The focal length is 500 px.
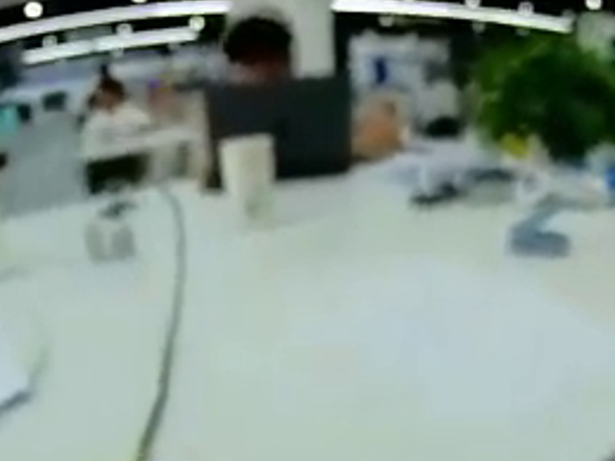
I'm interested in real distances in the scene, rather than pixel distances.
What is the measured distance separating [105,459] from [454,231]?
52.1 centimetres

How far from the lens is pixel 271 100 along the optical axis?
40.80 inches

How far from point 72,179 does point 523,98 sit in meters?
1.73

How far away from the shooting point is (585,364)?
1.036 feet

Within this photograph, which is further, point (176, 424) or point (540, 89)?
point (540, 89)

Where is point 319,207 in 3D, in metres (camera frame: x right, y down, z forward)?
(0.020, -0.038, 0.869)

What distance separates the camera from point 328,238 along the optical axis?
27.01 inches

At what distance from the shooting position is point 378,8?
5805 mm

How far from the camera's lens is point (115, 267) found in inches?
26.02

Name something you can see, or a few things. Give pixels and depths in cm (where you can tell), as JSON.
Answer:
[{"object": "grey cable", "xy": [167, 333]}, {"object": "cup", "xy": [245, 172], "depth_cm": 73.7}, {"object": "white worktop", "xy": [364, 393], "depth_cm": 33.2}, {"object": "plant", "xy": [554, 93], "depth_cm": 73.4}]

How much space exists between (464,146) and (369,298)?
0.83 metres

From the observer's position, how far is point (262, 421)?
0.32m

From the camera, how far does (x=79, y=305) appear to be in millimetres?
541

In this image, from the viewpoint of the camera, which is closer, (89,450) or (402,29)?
(89,450)

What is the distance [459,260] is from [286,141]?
61.0cm

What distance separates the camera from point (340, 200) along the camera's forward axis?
903 millimetres

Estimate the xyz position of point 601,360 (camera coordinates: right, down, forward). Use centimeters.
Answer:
(21.3, 9.7, 31.7)

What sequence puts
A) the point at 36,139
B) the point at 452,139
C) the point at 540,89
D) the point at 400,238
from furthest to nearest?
the point at 36,139, the point at 452,139, the point at 540,89, the point at 400,238
